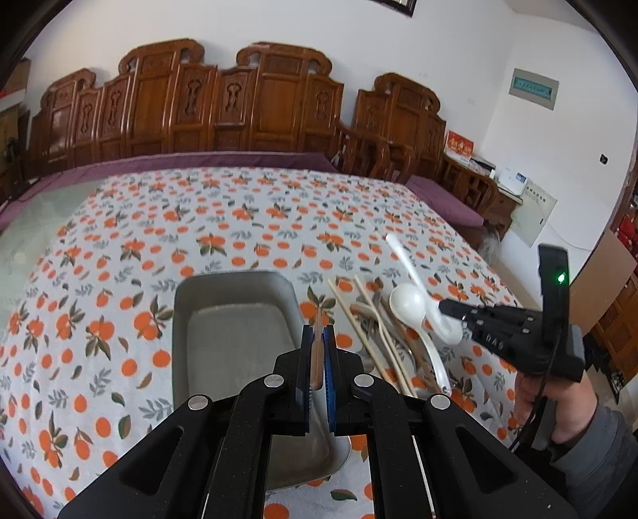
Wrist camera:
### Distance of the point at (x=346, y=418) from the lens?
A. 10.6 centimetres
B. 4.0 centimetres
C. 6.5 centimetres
C.

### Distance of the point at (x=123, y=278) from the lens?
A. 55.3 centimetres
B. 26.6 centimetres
B.

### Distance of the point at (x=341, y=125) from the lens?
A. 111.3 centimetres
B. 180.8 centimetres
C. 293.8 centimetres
A.

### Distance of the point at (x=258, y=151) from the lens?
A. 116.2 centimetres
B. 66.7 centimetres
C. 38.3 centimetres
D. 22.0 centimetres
A.

